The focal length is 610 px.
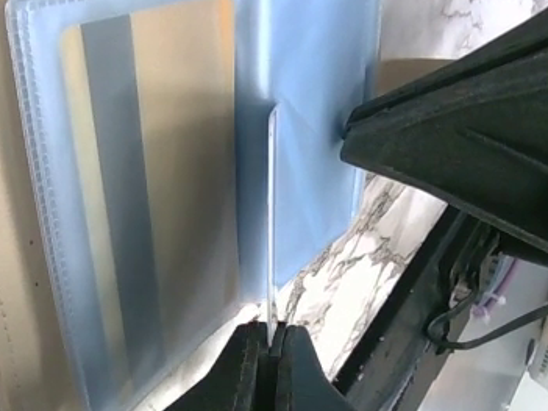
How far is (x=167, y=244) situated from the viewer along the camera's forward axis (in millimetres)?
144

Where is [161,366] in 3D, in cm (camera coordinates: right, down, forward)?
(-2.8, 4.1, 15.2)

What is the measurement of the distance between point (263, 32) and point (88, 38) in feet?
0.179

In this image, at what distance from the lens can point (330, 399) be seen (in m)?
0.094

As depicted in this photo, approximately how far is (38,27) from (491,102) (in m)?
0.125

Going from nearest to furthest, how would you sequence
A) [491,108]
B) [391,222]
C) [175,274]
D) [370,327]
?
1. [175,274]
2. [491,108]
3. [391,222]
4. [370,327]

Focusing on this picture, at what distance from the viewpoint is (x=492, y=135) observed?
0.596 ft

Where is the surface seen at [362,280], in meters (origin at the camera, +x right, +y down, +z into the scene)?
(0.041, 0.035, 0.279)

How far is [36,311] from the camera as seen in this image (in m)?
0.119

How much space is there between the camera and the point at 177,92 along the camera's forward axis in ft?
0.442

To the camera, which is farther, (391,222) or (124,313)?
(391,222)

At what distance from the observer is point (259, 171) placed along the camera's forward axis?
0.545ft

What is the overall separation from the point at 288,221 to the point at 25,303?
0.084 meters

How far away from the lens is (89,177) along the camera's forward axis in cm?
11.7

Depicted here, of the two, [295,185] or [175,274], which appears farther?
[295,185]

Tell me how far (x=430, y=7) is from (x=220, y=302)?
0.160 metres

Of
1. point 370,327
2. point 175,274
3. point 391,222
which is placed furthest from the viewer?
point 370,327

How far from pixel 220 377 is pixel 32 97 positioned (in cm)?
5.6

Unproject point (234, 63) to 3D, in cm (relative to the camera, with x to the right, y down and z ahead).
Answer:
(-0.9, -3.4, 15.3)

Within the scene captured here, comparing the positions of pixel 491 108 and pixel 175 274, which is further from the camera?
pixel 491 108

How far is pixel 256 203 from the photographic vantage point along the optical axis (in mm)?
170

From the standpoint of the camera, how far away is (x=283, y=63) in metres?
0.162

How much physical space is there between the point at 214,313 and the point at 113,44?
8.4 cm
